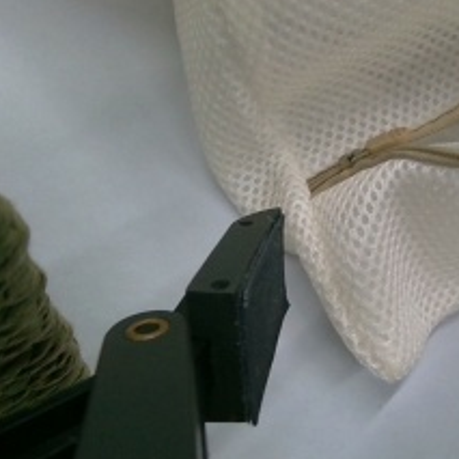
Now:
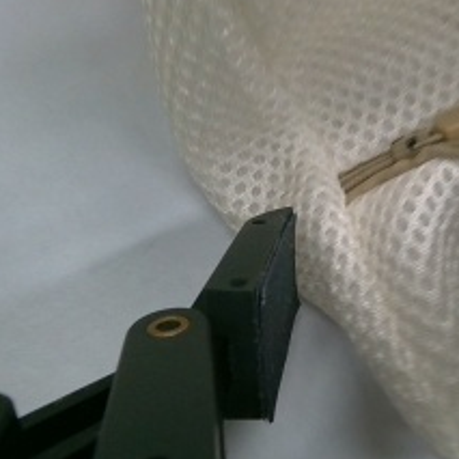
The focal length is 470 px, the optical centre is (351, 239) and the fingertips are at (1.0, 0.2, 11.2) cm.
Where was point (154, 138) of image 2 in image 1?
[187, 152]
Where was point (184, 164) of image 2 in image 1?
[210, 170]
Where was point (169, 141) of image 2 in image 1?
[199, 152]
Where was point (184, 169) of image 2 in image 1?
[209, 173]
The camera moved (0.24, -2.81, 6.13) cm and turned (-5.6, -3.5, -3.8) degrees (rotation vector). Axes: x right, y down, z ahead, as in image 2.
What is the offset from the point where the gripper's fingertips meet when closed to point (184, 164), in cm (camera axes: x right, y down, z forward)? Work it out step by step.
Same point in image 1: (210, 170)
Lens distortion: small
With the camera's turn undone = (210, 170) rotated by (5.6, 3.5, 3.8) degrees = (245, 115)
Parallax in x = 245 - 184 = 61 px
Pixels from centre = 245 - 351 = -106 px
Depth = (focal length * move right - pixels from centre * move ahead) / parallax = (470 * 0.24 - (-106) * 6.13) / 61 = (112.8 - (-649.78)) / 61 = 762.58 / 61 = 12.5 cm
Right of the camera = (x - centre x) * depth / focal length = (184 - 351) * 12.5 / 470 = -4.4 cm
Down from the camera = (y - centre y) * depth / focal length = (164 - 239) * 12.5 / 470 = -2.0 cm
From the fingertips = (right, down, depth) - fingertips = (-4.4, -2.0, 12.5) - (1.0, 0.2, 11.2) = (-5.4, -2.2, 1.3) cm
Would the fingertips close on that exact spot? no
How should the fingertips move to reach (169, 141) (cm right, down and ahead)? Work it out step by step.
Same point in image 1: (199, 152)
Lens distortion: small
With the camera's turn undone = (199, 152) rotated by (5.6, 3.5, 3.8) degrees = (235, 96)
Parallax in x = 235 - 169 = 66 px
Pixels from centre = 235 - 351 = -116 px
Depth = (focal length * move right - pixels from centre * move ahead) / parallax = (470 * 0.24 - (-116) * 6.13) / 66 = (112.8 - (-711.08)) / 66 = 823.88 / 66 = 12.5 cm
Right of the camera = (x - centre x) * depth / focal length = (169 - 351) * 12.5 / 470 = -4.8 cm
Down from the camera = (y - centre y) * depth / focal length = (141 - 239) * 12.5 / 470 = -2.6 cm
From the fingertips = (right, down, depth) - fingertips = (-4.8, -2.6, 12.5) - (1.0, 0.2, 11.2) = (-5.8, -2.8, 1.3) cm
Would the fingertips close on that exact spot? no
